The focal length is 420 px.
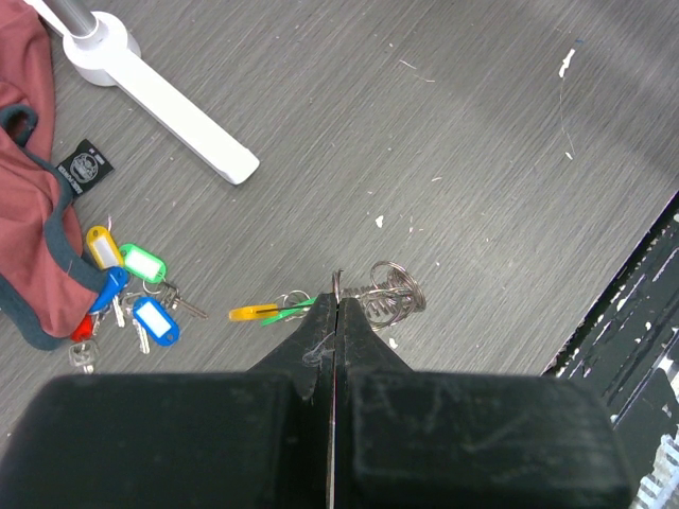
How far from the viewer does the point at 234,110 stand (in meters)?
0.382

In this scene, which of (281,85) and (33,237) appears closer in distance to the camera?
(33,237)

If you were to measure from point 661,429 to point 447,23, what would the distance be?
40.6 cm

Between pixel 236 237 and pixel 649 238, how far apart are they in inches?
14.57

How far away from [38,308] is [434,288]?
33.0 centimetres

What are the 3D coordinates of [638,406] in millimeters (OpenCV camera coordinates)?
(251, 127, 345)

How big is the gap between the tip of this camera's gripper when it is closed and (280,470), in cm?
10.8

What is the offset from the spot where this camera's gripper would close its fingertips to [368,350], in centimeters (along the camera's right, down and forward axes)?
(0.9, 0.4, -5.6)

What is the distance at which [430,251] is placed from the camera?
1.198 ft

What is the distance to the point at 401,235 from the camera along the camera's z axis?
36.7cm

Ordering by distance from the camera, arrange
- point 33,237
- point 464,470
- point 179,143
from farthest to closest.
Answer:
point 179,143 → point 33,237 → point 464,470

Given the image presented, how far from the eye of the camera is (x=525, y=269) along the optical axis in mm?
363

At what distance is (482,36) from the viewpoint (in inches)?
15.43

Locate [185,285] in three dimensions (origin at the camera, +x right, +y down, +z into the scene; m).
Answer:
(-0.135, 0.026, 0.361)

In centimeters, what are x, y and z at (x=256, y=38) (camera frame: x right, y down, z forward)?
(-7.9, -20.7, 39.2)

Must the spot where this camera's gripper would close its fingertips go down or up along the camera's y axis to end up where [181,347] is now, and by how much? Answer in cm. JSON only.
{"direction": "down", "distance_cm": 6.1}

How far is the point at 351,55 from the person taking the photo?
0.389 meters

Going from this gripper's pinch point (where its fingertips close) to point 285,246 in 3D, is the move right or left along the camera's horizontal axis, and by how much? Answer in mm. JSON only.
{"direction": "left", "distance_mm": 45}

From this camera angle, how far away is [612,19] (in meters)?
0.394

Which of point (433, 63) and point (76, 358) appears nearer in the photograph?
point (76, 358)

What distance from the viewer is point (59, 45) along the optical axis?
0.388 metres

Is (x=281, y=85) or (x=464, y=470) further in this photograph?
(x=281, y=85)

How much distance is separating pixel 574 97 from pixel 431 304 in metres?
0.238

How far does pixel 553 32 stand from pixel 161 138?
382mm

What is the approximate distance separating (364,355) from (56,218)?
341mm

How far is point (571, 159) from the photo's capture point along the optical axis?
1.234 ft

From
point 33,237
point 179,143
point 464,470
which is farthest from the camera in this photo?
point 179,143
